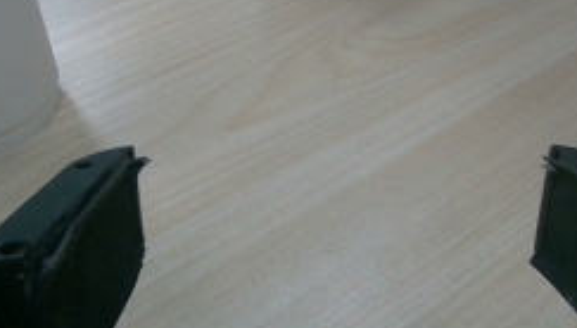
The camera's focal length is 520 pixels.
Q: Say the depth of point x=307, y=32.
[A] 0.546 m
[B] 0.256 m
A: [B] 0.256 m
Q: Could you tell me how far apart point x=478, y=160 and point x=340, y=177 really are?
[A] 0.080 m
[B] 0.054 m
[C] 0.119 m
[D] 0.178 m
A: [B] 0.054 m
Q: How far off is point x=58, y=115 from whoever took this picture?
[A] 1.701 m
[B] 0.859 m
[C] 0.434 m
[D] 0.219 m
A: [D] 0.219 m
